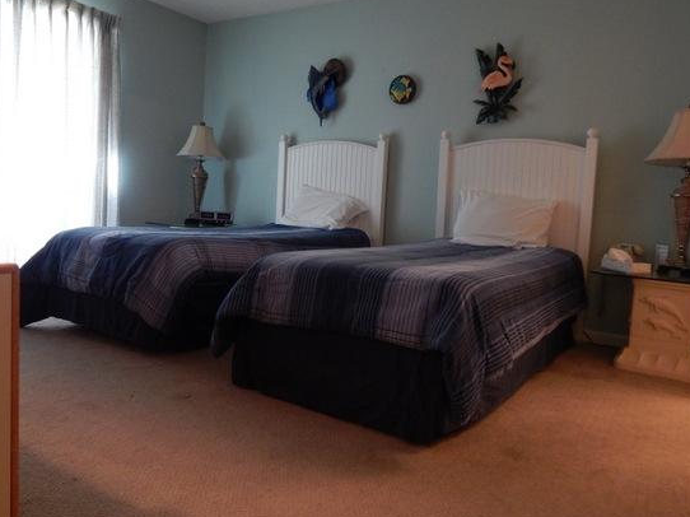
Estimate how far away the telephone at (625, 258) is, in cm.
293.9
